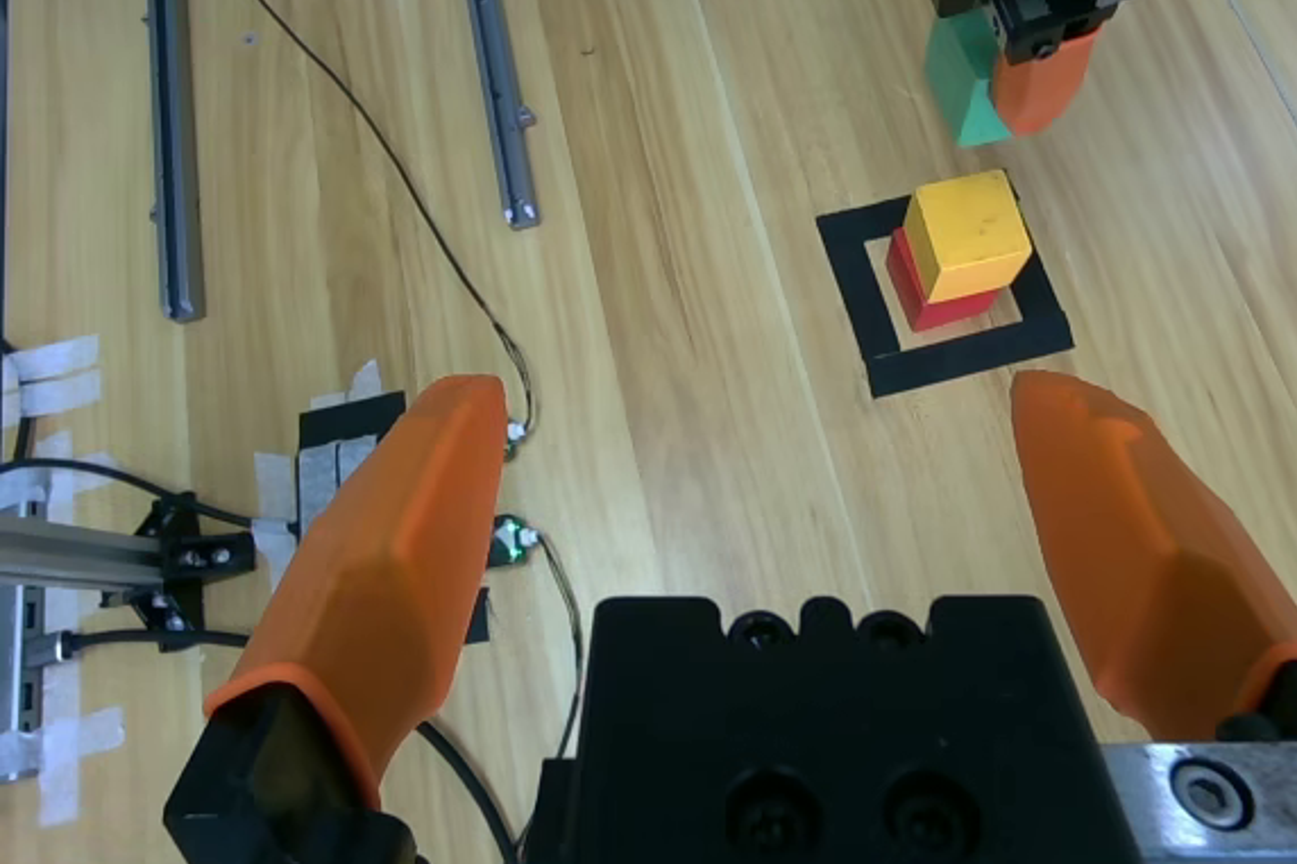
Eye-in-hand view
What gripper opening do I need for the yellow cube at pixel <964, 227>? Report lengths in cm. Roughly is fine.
Maybe 5 cm.

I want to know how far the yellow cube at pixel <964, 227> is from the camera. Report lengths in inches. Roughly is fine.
Looks like 15 in.

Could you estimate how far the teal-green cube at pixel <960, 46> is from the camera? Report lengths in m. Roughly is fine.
I'd estimate 0.30 m.

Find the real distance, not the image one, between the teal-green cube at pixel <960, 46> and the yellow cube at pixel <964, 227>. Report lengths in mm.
Best guess: 93 mm.

